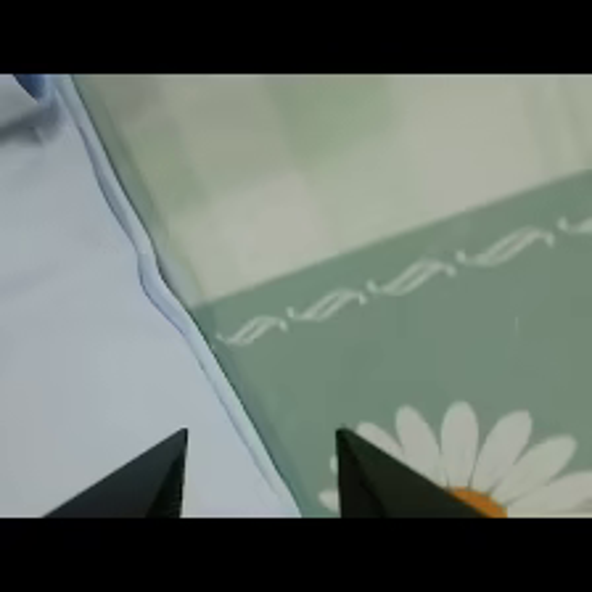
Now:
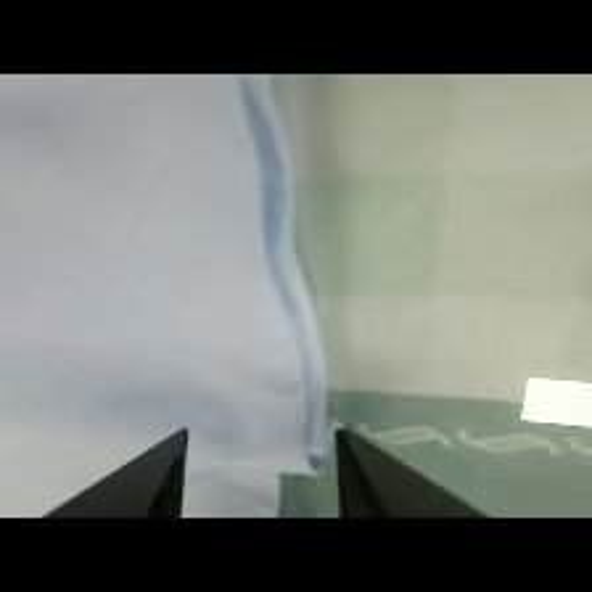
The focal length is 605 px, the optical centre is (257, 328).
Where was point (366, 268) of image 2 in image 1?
[204, 213]
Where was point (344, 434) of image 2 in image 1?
on the gripper
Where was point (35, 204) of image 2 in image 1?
out of view
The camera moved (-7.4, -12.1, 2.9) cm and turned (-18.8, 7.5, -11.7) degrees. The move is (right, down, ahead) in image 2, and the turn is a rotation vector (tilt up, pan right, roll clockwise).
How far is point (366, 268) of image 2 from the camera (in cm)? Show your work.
Match in image 1: (204, 213)
Lens distortion: small
Without the rotation = (204, 213) rotated by (18.8, -7.5, 11.7) degrees = (161, -38)
Shift in y = -38 - 268 = -306 px
Pixels from centre = -38 - 328 = -366 px
Depth = (focal length * move down - pixels from centre * move ahead) / shift = (605 * (-12.1) - (-366) * 2.9) / (-306) = (-7320.5 - (-1061.4)) / (-306) = -6259.1 / (-306) = 20.5 cm
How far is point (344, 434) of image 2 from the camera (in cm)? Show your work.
Match in image 1: it moves with the camera, so can't triangulate
Depth: about 18.9 cm
